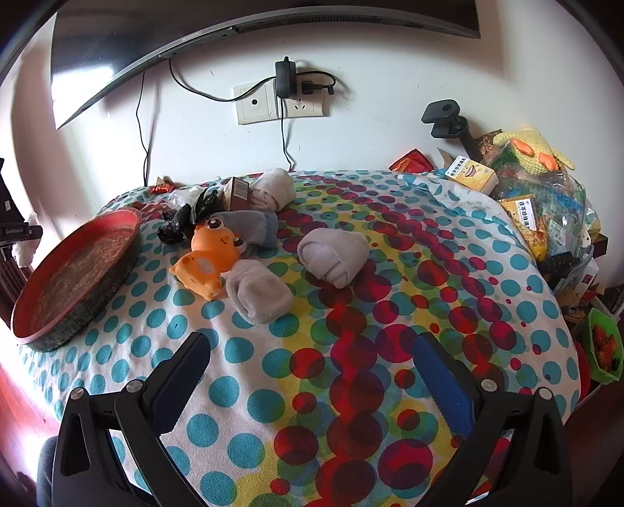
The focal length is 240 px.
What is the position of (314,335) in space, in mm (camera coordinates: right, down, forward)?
(3, 54, 177)

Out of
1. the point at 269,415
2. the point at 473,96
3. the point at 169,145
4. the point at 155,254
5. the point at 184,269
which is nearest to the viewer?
the point at 269,415

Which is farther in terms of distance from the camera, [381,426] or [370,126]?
[370,126]

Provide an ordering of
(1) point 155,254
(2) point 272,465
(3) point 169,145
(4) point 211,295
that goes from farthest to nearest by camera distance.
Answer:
(3) point 169,145, (1) point 155,254, (4) point 211,295, (2) point 272,465

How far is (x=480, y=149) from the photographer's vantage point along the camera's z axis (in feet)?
1.170

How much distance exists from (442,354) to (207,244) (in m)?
0.199

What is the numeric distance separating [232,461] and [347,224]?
27.4 centimetres

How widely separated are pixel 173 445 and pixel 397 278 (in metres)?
0.231

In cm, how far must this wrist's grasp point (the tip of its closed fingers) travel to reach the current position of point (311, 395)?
5.0

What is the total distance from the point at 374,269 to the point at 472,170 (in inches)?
10.76

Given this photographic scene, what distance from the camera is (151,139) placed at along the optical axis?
1.373ft

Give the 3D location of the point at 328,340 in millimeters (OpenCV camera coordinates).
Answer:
(13, 56, 174)

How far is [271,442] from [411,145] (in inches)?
20.30

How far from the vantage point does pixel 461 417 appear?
0.057 metres

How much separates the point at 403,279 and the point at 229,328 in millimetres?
160

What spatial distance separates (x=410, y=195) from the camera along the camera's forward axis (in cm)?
35.4

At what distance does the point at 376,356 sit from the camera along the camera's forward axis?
159 mm

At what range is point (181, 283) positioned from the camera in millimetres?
226

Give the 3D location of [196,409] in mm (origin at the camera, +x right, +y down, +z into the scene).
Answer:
(-80, 100, 131)

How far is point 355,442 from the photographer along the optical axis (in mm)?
113

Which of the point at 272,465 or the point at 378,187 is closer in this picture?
the point at 272,465

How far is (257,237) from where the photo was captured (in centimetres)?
25.3

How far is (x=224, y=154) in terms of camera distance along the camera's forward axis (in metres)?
0.453

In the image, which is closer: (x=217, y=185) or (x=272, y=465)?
(x=272, y=465)

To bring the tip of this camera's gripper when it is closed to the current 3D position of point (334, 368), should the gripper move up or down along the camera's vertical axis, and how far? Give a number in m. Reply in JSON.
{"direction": "down", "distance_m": 0.035}

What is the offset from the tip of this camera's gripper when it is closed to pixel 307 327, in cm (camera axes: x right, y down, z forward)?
(-0.4, 1.2, 5.5)

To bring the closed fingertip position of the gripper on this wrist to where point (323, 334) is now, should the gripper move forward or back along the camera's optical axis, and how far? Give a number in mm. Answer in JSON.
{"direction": "forward", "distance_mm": 48}
